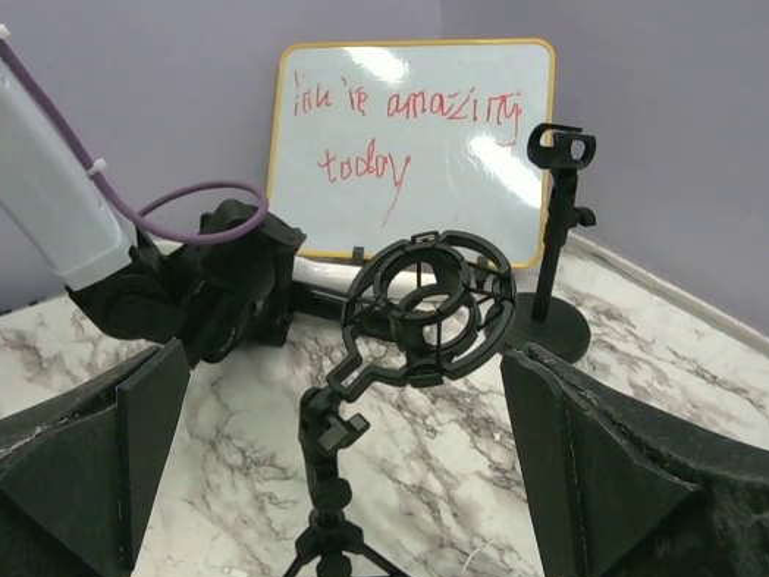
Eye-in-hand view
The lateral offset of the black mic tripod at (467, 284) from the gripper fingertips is 0.057 m right.
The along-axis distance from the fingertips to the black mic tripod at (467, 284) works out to 0.108 m.
